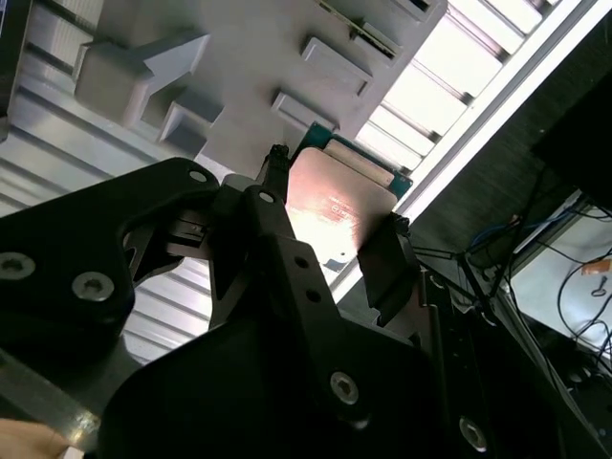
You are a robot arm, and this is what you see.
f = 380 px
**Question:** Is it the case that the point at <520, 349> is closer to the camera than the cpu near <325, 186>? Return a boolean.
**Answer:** True

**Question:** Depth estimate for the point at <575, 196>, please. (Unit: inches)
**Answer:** 39.6

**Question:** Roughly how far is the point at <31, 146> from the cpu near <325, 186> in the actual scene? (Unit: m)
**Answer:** 0.341

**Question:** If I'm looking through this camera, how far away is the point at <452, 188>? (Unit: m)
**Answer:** 1.307

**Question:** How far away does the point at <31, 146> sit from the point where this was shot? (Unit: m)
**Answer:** 0.349

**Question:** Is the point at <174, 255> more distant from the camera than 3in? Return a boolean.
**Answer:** True

